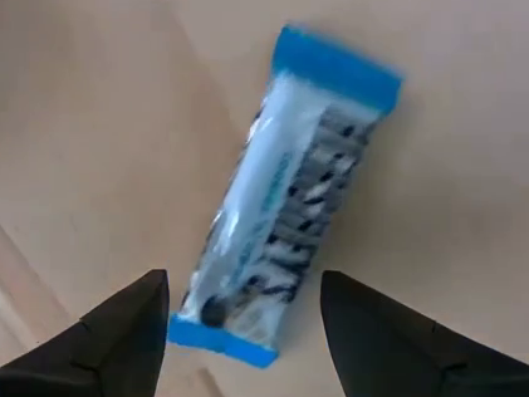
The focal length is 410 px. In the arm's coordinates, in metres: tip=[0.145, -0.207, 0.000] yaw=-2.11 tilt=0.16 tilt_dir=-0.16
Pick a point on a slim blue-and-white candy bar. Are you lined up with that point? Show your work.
Slim blue-and-white candy bar: pixel (331, 96)
Spot straight below the gripper: (249, 288)
Offset right in the image: about 0.020 m
Offset up in the image: about 0.050 m
Image right, in the arm's axes = (cos(yaw), sin(yaw)) = (cos(-2.11), sin(-2.11)) = (-0.513, -0.858)
Image up, in the arm's axes = (-sin(yaw), cos(yaw)) = (0.858, -0.513)
Move = offset right * image right + offset up * image up = 0.020 * (-0.513, -0.858) + 0.050 * (0.858, -0.513) = (0.033, -0.043) m
Target = tip + move = (0.145, -0.207) + (0.033, -0.043) = (0.178, -0.250) m
Length of the move = sqrt(0.033^2 + (-0.043)^2) = 0.054 m
Lined up (within 0.02 m)? 0.054 >= 0.02, so no
